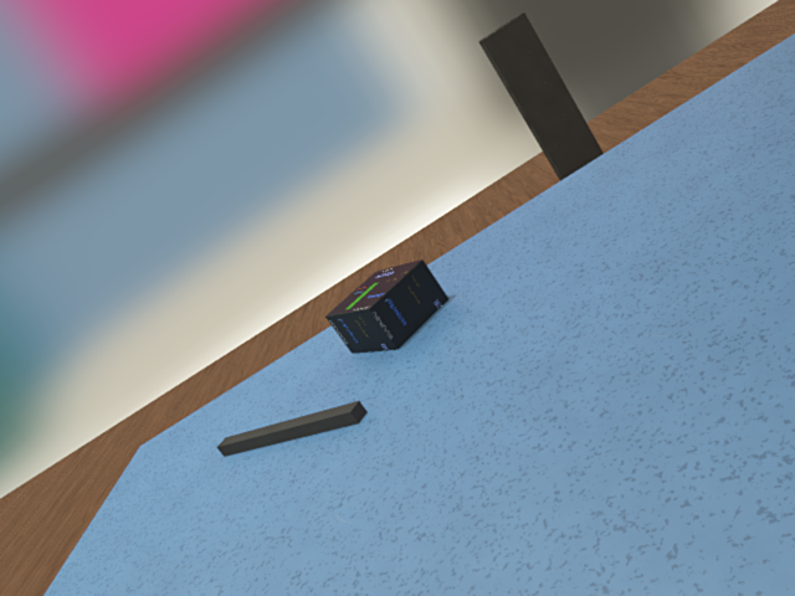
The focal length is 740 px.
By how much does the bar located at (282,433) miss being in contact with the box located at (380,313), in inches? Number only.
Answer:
3.5
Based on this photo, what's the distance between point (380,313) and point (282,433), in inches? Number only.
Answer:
5.1
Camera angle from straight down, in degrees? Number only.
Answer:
75
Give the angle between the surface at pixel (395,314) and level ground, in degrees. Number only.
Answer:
90
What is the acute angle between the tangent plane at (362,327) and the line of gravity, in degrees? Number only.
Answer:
0
